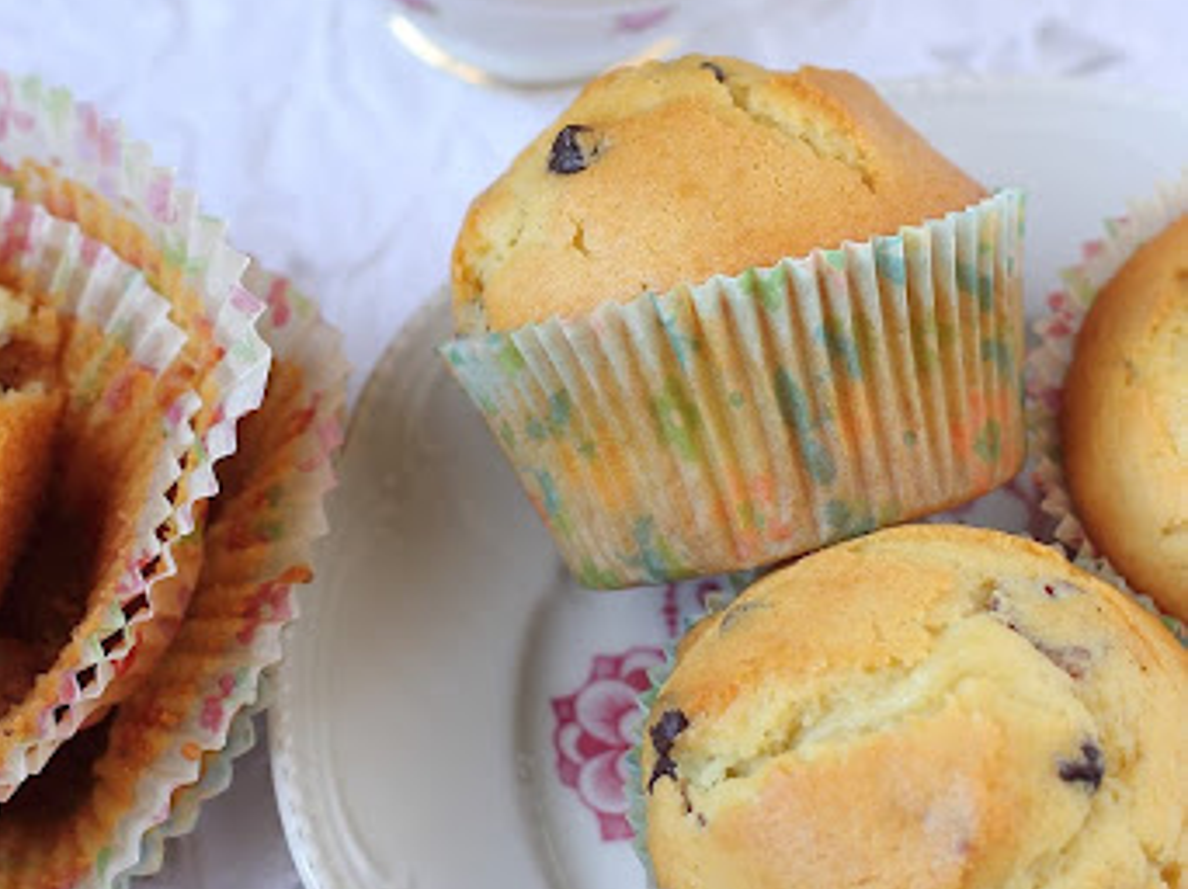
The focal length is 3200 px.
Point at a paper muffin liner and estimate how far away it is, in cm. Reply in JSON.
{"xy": [168, 703], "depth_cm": 35.8}
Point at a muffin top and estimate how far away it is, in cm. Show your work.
Position in the image: (689, 185)
Edge pixels: (460, 241), (918, 137)
Apparent size = sqrt((918 - 460)**2 + (241 - 137)**2) = 470 px
True size ~ 5.2 cm
Distance from the camera = focal length * true size / apparent size = 3200 * 5.2 / 470 = 35.4 cm
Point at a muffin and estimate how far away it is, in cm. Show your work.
Position in the image: (738, 321)
Edge pixels: (453, 307), (1016, 328)
Apparent size = sqrt((1016 - 453)**2 + (328 - 307)**2) = 563 px
True size ~ 6.2 cm
Distance from the camera = focal length * true size / apparent size = 3200 * 6.2 / 563 = 35.2 cm
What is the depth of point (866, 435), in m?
0.36
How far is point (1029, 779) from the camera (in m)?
0.32
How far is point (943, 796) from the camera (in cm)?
31.8
